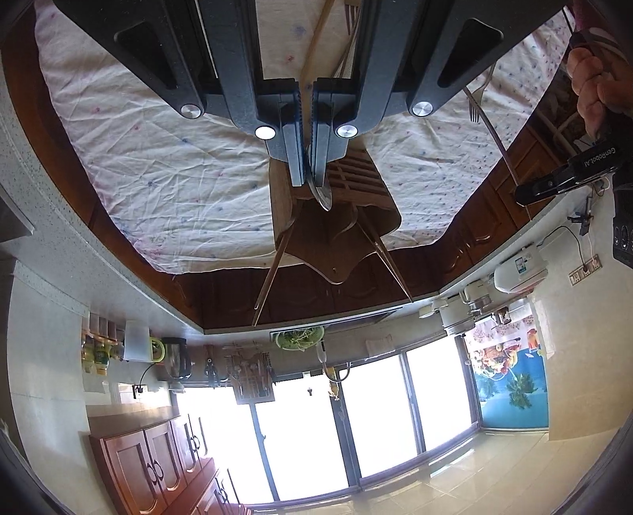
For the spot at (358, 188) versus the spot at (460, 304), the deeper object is the spot at (460, 304).
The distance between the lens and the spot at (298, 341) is 1.4m.
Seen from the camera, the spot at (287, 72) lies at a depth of 0.2m.
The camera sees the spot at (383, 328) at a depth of 1.8m.
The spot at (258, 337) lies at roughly 1.3m from the camera.
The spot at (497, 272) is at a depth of 1.1m.
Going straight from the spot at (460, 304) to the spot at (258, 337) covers 1.4m.
